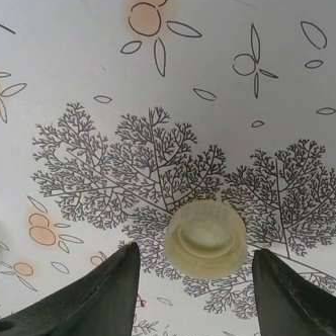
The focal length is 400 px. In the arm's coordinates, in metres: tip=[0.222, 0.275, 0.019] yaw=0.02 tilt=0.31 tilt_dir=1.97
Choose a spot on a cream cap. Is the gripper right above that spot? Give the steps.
Cream cap: pixel (205, 236)
Going straight down, the gripper lands at: (194, 253)
Gap right in the image ≈ 0.004 m
Gap up in the image ≈ 0.009 m
Image right, in the arm's axes = (cos(yaw), sin(yaw)) = (cos(0.02), sin(0.02)) = (1.000, 0.020)
Image up, in the arm's axes = (-sin(yaw), cos(yaw)) = (-0.020, 1.000)
Move = gap right × image right + gap up × image up = 0.004 × (1.000, 0.020) + 0.009 × (-0.020, 1.000) = (0.004, 0.009) m
Goal = tip + move = (0.222, 0.275) + (0.004, 0.009) = (0.226, 0.284) m
Distance to move = √(0.004² + 0.009²) = 0.010 m
Lined up (within 0.02 m)? 0.010 < 0.02, so yes
